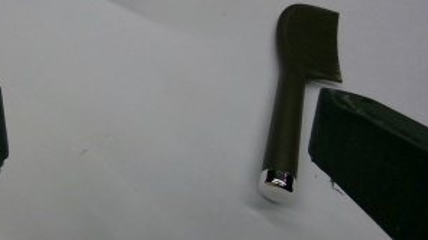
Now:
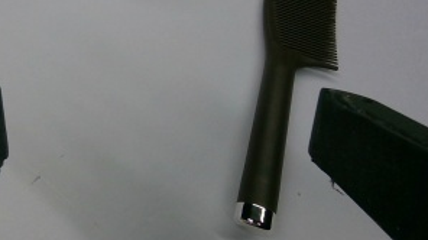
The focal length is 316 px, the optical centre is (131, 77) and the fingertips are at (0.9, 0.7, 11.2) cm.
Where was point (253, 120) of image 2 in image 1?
[272, 117]
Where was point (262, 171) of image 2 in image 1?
[282, 149]
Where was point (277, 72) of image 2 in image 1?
[290, 79]
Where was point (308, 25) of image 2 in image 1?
[315, 50]
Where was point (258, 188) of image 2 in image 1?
[279, 161]
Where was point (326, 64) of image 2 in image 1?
[332, 78]
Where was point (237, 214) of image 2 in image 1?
[262, 180]
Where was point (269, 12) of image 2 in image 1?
[282, 39]
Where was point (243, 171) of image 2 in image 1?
[265, 151]
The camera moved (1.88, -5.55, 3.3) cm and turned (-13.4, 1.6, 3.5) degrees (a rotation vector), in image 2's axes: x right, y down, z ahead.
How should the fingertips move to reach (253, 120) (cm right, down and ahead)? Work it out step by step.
In image 1: (272, 117)
Lens distortion: small
With the camera's turn undone = (272, 117) rotated by (13.4, -1.6, -3.5) degrees = (262, 34)
Parallax in y = 34 - 120 = -86 px
Pixels from centre = 34 - 77 = -43 px
Depth = (focal length * move down - pixels from centre * move ahead) / parallax = (316 * (-5.55) - (-43) * 3.3) / (-86) = (-1753.8 - (-141.9)) / (-86) = -1611.9 / (-86) = 18.7 cm
Right of the camera = (x - centre x) * depth / focal length = (253 - 131) * 18.7 / 316 = 7.2 cm
Down from the camera = (y - centre y) * depth / focal length = (120 - 77) * 18.7 / 316 = 2.5 cm
From the fingertips = (right, down, depth) - fingertips = (7.2, 2.5, 18.7) - (0.9, 0.7, 11.2) = (6.3, 1.8, 7.5) cm
Is that point where the fingertips would close? no
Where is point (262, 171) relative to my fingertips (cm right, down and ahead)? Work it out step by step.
In image 1: (282, 149)
Lens distortion: small
With the camera's turn undone = (282, 149) rotated by (13.4, -1.6, -3.5) degrees = (270, 65)
Parallax in y = 65 - 171 = -106 px
Pixels from centre = 65 - 77 = -12 px
Depth = (focal length * move down - pixels from centre * move ahead) / parallax = (316 * (-5.55) - (-12) * 3.3) / (-106) = (-1753.8 - (-39.6)) / (-106) = -1714.2 / (-106) = 16.2 cm
Right of the camera = (x - centre x) * depth / focal length = (262 - 131) * 16.2 / 316 = 6.7 cm
Down from the camera = (y - centre y) * depth / focal length = (171 - 77) * 16.2 / 316 = 4.8 cm
From the fingertips = (right, down, depth) - fingertips = (6.7, 4.8, 16.2) - (0.9, 0.7, 11.2) = (5.8, 4.1, 5.0) cm
Is that point where the fingertips would close? no
